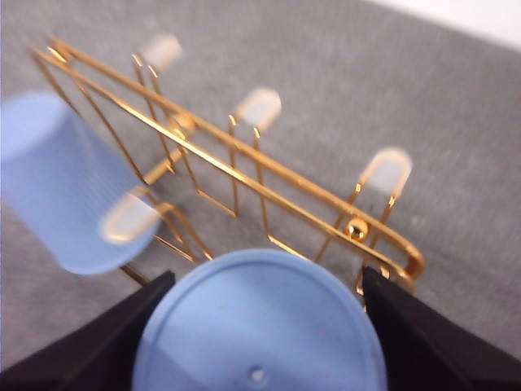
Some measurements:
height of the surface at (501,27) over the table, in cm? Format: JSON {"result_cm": 1.7}
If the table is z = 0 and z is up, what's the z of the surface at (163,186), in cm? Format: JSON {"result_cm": 0.0}
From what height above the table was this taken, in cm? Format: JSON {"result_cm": 29.6}
